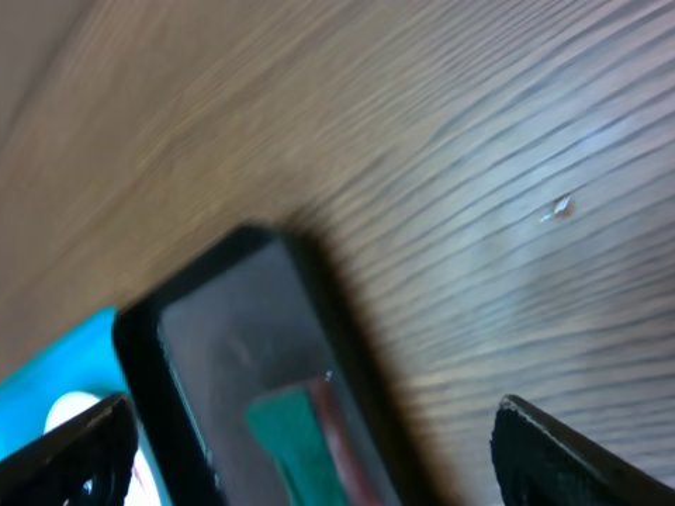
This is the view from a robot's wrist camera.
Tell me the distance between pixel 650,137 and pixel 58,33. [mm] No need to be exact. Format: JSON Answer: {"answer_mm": 457}
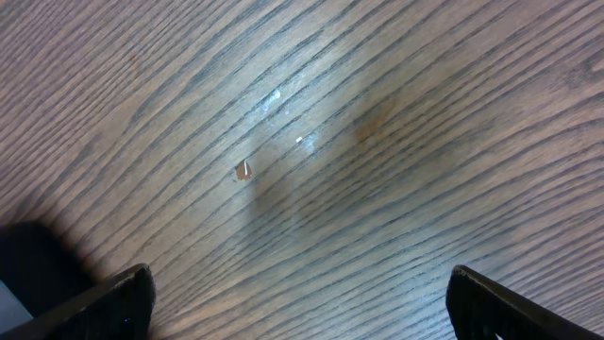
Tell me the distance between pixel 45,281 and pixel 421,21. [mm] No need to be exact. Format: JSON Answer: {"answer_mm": 249}
